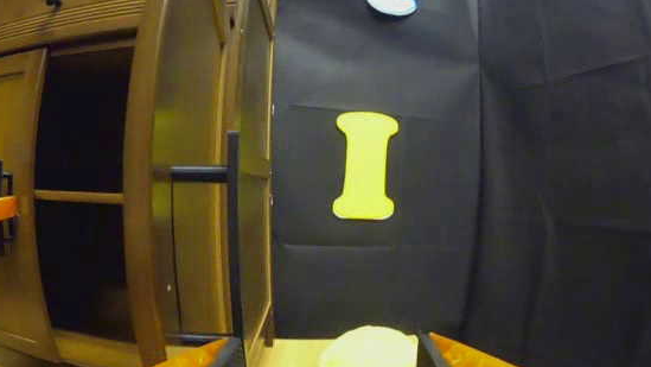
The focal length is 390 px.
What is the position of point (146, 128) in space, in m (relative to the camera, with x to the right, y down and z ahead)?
(-0.110, -0.037, 0.211)

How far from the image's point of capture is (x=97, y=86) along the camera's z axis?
598 millimetres

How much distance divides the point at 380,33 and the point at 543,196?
26.58 inches

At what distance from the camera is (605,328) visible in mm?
567

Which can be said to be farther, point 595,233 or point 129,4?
point 595,233

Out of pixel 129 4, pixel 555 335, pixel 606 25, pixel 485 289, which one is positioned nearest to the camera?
pixel 129 4

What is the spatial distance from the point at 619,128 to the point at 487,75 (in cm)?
49.7

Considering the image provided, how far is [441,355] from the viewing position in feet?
0.410

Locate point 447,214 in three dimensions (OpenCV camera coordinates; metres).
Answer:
(0.347, 0.102, 1.038)

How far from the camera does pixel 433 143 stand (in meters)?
1.031

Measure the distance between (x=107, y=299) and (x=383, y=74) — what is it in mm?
973

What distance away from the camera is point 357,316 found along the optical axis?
1.023 metres

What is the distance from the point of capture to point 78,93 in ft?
2.104

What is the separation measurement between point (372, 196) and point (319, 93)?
348 mm

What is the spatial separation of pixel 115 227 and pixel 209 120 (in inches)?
21.84

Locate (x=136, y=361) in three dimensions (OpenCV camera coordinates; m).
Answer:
(-0.305, 0.331, 0.499)

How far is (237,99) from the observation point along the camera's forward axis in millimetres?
429

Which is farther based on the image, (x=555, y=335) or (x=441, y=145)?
(x=441, y=145)

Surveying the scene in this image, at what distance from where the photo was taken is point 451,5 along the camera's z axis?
1.038 m

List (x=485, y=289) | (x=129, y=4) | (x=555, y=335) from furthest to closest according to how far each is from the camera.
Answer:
(x=485, y=289) > (x=555, y=335) > (x=129, y=4)

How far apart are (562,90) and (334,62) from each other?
1.982 ft

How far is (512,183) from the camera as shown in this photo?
90.2cm
